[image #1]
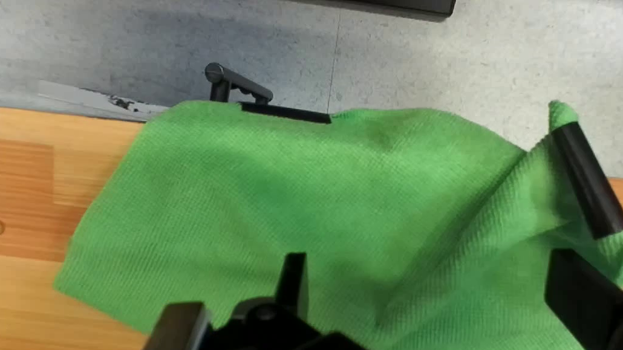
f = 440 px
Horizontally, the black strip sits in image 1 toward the right.
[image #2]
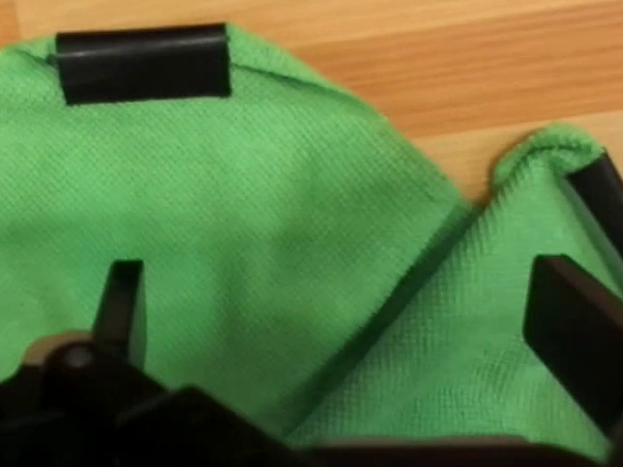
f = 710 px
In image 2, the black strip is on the left.
